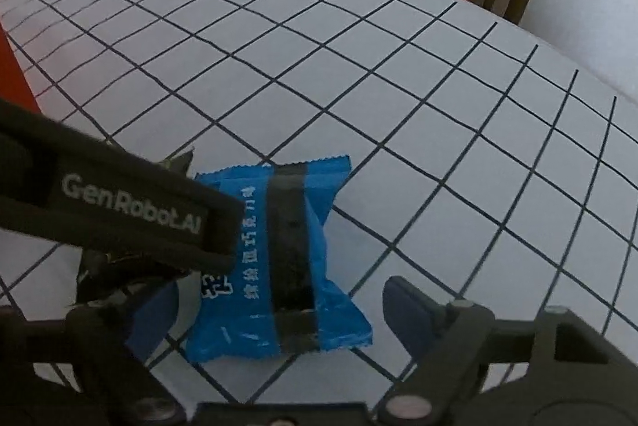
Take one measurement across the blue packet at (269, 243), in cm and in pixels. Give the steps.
Actual size ≈ 7.3 cm
Edges: (263, 166), (280, 355)
Apparent size = √((280 − 263)² + (355 − 166)²) = 190 px
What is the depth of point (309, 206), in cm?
15.8
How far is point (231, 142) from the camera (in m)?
0.225
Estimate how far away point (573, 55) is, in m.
0.778
